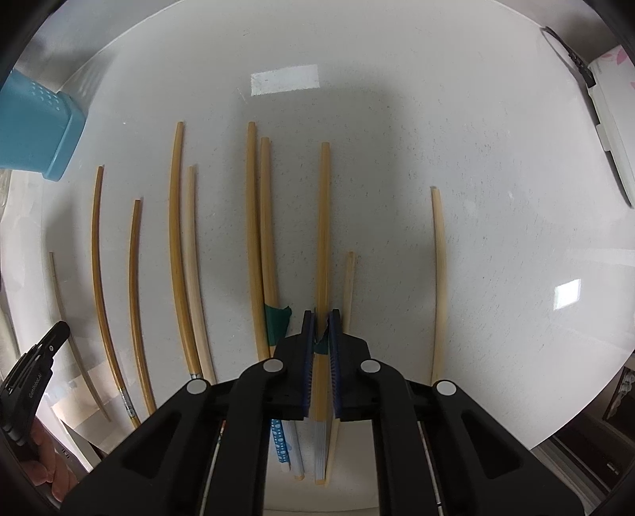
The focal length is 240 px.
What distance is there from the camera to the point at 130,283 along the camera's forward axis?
0.129 meters

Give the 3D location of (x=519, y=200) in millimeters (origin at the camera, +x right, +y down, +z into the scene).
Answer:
(133, -40, 123)

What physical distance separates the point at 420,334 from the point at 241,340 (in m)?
0.104

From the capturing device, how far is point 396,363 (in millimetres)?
131

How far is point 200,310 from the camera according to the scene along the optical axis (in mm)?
131

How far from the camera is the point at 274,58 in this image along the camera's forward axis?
0.393 feet

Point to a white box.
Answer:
(611, 103)

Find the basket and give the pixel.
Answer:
[36, 127]

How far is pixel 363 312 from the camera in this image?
0.129m

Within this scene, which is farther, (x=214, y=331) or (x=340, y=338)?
(x=214, y=331)

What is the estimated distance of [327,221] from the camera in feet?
0.414

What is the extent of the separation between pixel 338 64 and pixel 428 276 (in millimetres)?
143

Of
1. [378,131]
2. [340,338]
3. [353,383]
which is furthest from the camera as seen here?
[378,131]

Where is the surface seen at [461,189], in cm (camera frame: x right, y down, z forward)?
(8.1, -4.1, 12.4)

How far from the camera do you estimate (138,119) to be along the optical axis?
4.86 inches

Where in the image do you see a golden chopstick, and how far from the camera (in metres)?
(324, 222), 0.126 metres

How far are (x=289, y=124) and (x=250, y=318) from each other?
112 millimetres

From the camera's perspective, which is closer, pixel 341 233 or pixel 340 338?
pixel 340 338

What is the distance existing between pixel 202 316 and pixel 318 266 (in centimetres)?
7.7

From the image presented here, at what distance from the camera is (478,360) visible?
13.0 centimetres
